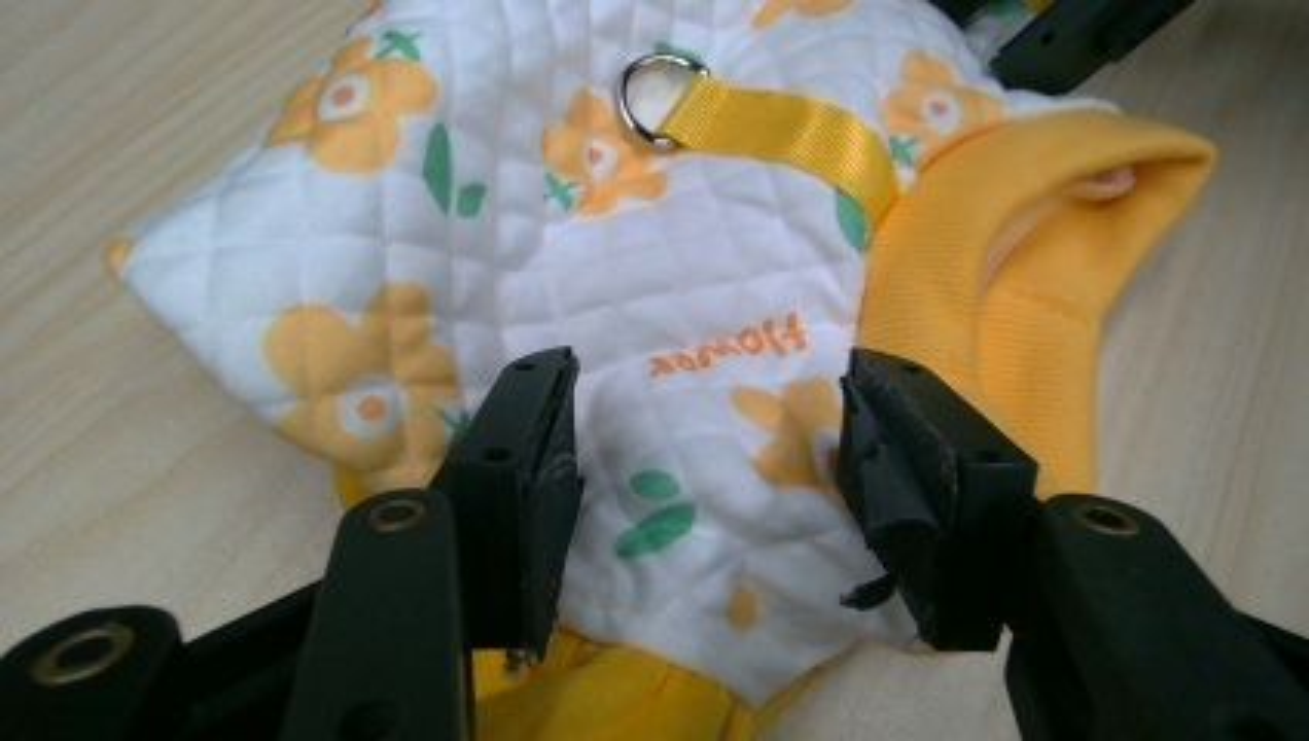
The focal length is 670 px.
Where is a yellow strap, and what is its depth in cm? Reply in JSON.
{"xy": [767, 125], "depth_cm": 12.2}
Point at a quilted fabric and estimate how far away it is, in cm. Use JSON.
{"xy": [443, 226], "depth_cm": 9.7}
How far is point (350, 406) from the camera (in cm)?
8.9
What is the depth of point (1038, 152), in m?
0.12
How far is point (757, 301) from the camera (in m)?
0.10
